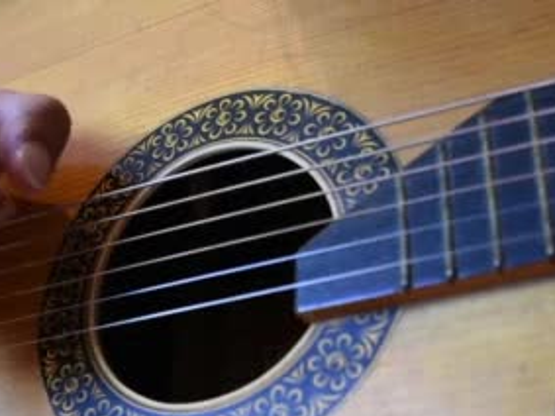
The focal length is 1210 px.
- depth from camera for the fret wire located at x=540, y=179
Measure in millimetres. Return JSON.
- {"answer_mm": 330}
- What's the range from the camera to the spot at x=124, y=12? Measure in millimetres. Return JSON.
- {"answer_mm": 464}
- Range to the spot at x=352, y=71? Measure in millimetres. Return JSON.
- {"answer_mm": 392}
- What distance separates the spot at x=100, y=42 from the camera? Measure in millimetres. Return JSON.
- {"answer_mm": 465}
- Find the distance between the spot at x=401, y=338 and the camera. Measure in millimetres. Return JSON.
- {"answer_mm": 343}
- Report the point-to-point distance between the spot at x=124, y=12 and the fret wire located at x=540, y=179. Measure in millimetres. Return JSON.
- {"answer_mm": 200}
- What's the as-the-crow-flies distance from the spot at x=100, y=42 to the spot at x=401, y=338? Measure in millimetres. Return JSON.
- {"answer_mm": 192}
